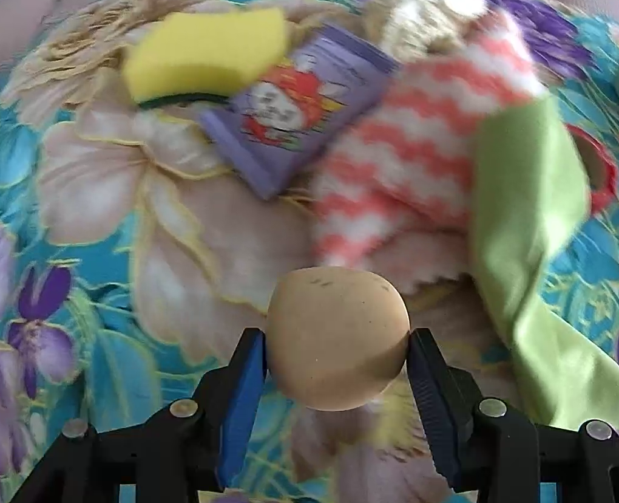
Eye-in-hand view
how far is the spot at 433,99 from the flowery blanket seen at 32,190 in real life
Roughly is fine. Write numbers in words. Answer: two hundred forty-six millimetres
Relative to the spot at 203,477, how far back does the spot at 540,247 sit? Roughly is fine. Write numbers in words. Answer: forty-eight millimetres
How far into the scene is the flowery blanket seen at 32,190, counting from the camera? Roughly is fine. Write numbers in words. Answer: one hundred ninety-nine millimetres
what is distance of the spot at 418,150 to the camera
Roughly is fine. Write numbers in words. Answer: one hundred twenty-four millimetres
